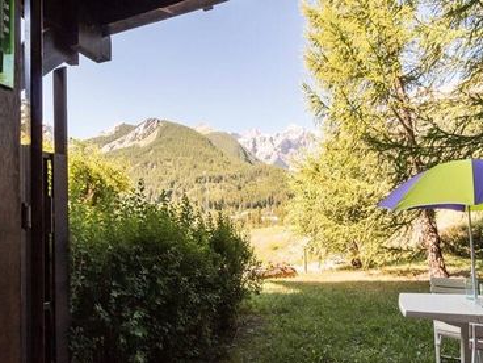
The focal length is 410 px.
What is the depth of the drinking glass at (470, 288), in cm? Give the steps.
Opposite edges: (469, 277), (471, 300)
Real size ≈ 20.6 cm
Apparent size = √((471 - 469)² + (300 - 277)²) = 23 px
Distance = focal length × real size / apparent size = 410 × 20.6 / 23 = 367.2 cm
